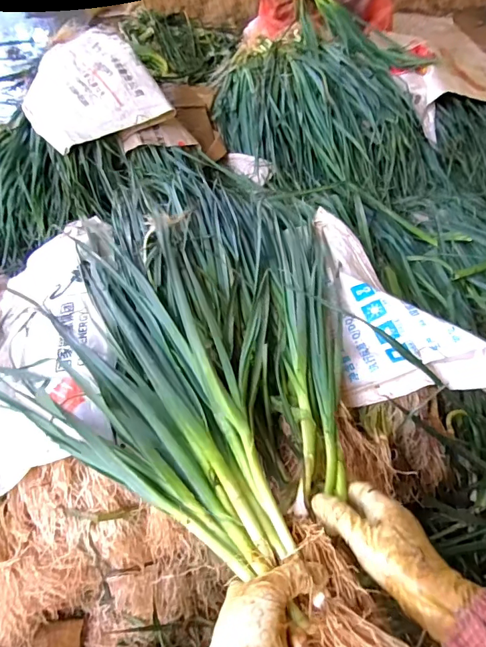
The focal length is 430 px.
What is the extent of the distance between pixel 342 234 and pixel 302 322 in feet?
0.930

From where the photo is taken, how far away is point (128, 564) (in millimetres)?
533

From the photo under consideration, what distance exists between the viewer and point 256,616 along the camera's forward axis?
30.6 cm

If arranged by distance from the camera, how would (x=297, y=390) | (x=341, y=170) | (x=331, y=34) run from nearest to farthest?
1. (x=297, y=390)
2. (x=341, y=170)
3. (x=331, y=34)

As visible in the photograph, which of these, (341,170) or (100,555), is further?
(341,170)

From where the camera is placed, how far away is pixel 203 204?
878mm

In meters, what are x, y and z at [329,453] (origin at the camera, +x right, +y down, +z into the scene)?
(0.091, 0.136, 0.456)

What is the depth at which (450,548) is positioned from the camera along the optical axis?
66.6 centimetres

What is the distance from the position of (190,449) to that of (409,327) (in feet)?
1.191

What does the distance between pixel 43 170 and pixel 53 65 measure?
345mm

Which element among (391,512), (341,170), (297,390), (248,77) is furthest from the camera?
(248,77)

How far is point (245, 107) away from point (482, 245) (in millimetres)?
836

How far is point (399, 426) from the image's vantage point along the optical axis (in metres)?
0.591

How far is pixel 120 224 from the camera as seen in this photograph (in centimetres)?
85.6

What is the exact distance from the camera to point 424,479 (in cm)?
66.9

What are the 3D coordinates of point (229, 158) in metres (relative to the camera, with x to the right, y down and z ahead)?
(-0.042, -0.499, 1.316)

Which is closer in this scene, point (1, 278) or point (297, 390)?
point (297, 390)

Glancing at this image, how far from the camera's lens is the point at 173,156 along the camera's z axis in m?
1.134

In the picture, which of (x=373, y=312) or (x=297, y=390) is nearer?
(x=297, y=390)

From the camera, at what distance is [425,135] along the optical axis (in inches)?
52.00

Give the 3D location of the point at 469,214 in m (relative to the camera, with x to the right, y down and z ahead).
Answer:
(0.578, -0.279, 1.110)

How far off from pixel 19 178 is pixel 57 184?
0.473 feet

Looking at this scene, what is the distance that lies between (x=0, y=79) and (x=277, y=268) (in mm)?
2073
